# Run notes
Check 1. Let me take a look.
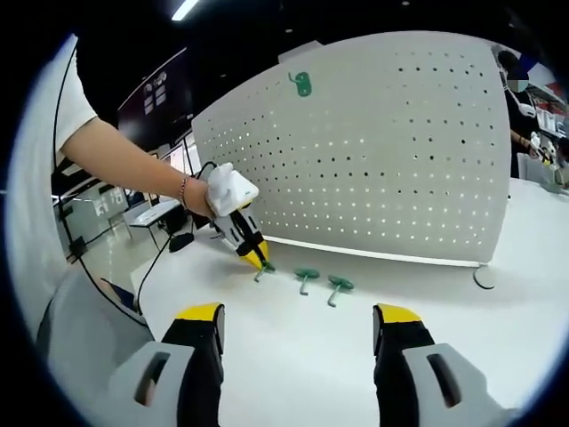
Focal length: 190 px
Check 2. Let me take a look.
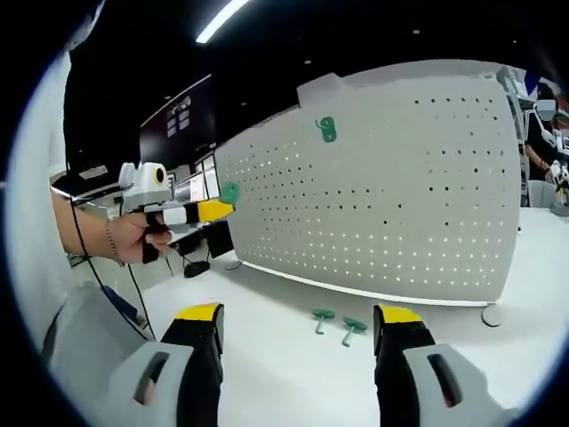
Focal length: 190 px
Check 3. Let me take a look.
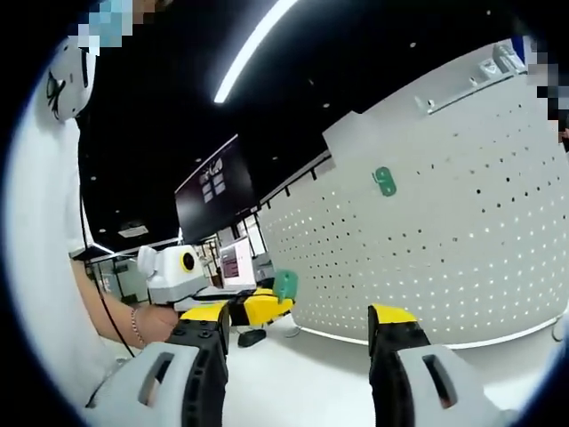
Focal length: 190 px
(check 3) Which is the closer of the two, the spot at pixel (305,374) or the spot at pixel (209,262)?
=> the spot at pixel (305,374)
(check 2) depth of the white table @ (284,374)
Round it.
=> 19 cm
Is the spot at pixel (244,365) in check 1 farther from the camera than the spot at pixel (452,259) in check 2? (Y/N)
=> N
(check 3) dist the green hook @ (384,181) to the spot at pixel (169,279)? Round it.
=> 31 cm
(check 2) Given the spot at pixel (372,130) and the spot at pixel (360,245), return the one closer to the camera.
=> the spot at pixel (372,130)
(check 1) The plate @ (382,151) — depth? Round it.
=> 24 cm
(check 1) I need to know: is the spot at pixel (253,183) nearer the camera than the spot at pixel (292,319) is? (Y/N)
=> N
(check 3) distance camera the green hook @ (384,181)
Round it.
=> 26 cm
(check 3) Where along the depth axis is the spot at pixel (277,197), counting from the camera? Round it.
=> 488 cm
